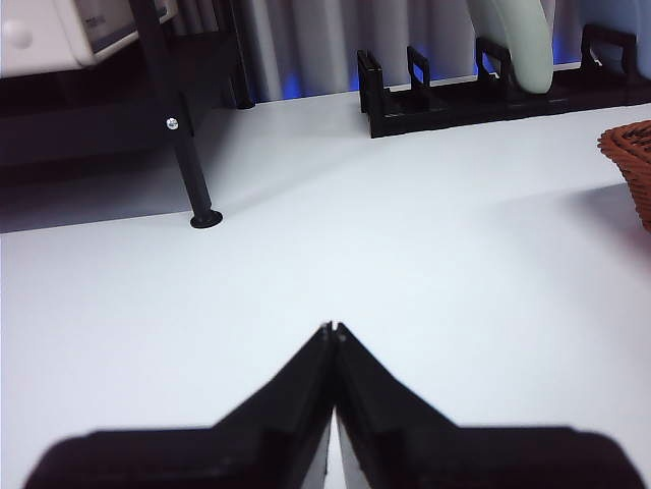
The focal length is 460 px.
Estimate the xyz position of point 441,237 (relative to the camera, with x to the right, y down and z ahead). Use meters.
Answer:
(0.085, -0.006, 0.361)

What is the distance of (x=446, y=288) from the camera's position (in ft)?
1.017

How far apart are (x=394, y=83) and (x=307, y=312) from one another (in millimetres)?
554

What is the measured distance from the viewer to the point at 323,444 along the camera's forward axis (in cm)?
11.0

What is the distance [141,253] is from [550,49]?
46.8 centimetres

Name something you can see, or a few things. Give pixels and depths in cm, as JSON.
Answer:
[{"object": "black stand", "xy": [182, 132], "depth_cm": 36.7}]

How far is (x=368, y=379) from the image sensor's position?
0.095 meters

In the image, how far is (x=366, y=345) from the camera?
27.4 centimetres

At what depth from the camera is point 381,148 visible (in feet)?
1.719

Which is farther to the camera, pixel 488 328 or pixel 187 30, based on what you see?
pixel 187 30

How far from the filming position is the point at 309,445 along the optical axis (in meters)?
0.089

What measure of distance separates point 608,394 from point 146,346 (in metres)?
0.262

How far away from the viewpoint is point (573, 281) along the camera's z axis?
302mm

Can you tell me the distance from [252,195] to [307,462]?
0.391 metres

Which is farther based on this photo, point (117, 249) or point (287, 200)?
point (287, 200)

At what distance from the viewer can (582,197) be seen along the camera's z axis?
15.33 inches

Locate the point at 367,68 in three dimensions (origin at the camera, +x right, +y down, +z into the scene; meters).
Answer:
(0.040, -0.204, 0.535)

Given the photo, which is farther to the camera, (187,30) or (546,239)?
(187,30)
